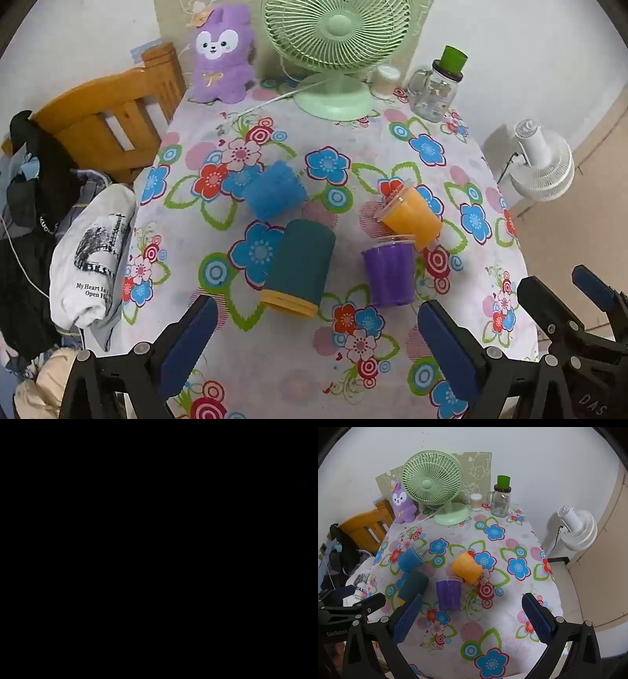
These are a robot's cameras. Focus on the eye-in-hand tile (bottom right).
Relative to the camera, the orange cup at (467, 568) sits at a depth of 310mm.
The blue cup at (410, 559) and the purple cup at (449, 595) differ in depth, and the closer of them is the purple cup.
Looking through the camera, the small white container at (476, 501) is about 511mm away.
Going straight from the green desk fan at (434, 487) to the purple cup at (449, 595) covers 319mm.
From the orange cup at (467, 568) to the blue cup at (410, 559) it is 185mm.
The distance between the lens and the green desk fan at (434, 487) is 312mm.
